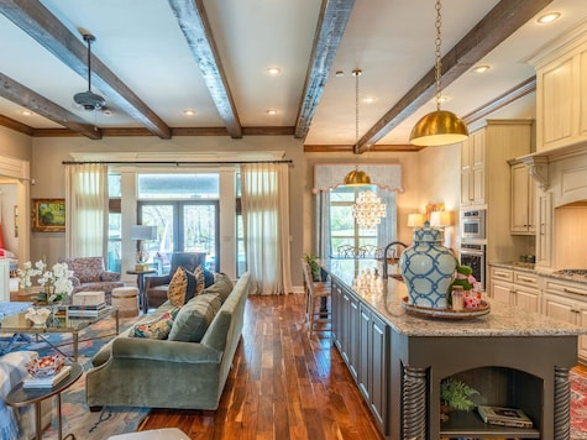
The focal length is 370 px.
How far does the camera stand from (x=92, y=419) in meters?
2.55

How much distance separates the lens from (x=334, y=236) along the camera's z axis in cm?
889

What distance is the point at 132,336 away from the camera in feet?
8.91

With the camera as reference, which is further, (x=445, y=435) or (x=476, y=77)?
(x=476, y=77)

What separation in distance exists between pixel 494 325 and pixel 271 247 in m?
5.63

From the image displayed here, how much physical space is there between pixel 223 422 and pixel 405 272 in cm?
168

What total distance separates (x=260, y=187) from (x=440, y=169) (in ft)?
12.0

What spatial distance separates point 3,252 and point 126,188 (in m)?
2.61

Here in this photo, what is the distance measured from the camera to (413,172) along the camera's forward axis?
8963mm

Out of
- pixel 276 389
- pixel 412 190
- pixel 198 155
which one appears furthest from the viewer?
pixel 412 190

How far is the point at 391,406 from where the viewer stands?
2.20 metres

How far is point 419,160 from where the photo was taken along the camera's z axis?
29.2 ft

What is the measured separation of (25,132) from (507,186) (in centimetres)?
832

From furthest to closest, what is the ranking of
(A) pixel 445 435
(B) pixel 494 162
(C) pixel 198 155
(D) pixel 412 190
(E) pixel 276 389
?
(D) pixel 412 190 > (C) pixel 198 155 > (B) pixel 494 162 > (E) pixel 276 389 > (A) pixel 445 435

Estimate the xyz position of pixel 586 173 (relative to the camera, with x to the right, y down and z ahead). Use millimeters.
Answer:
(2869, -448, 3926)

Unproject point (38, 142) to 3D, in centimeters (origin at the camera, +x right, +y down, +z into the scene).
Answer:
(-509, -154, 716)

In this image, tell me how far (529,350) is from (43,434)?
3000mm

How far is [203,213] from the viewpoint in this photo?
7.54 meters

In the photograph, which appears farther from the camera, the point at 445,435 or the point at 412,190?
the point at 412,190

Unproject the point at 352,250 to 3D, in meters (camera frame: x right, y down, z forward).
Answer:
(1.37, 0.73, 8.91)

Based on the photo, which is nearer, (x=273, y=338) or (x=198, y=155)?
(x=273, y=338)

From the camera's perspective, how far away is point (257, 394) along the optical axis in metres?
3.06

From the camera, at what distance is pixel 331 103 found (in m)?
5.92
